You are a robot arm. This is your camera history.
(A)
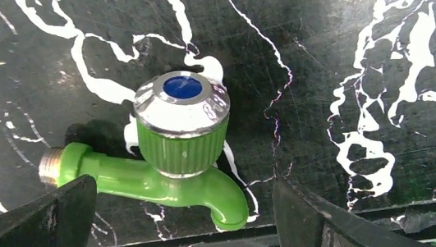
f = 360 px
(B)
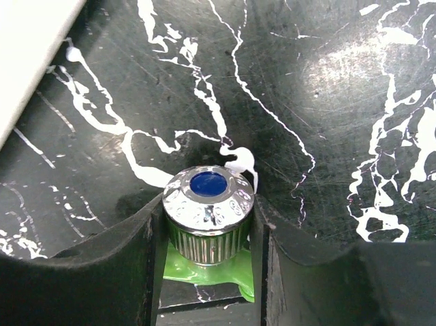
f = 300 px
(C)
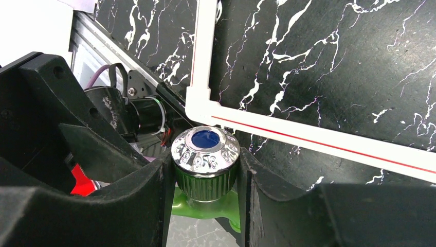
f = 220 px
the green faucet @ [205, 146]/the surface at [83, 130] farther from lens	The surface at [83, 130].
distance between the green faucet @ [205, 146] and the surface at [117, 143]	7.5 cm.
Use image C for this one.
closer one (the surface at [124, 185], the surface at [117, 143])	The surface at [124, 185].
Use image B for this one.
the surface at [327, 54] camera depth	12.0 cm.
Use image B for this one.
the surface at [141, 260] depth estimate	9.4 cm.
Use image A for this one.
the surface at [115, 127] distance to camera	17.9 cm.
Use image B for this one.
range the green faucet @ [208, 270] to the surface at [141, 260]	5.3 cm.
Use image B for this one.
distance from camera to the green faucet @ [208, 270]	13.9 cm.
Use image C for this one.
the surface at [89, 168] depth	17.2 cm.
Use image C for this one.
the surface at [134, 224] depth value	7.2 cm.
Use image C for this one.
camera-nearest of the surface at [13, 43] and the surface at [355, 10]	The surface at [355, 10].
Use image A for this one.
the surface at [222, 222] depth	18.1 cm.
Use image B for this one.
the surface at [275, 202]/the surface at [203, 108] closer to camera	The surface at [203, 108].
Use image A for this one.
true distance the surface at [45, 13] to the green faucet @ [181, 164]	8.7 cm.
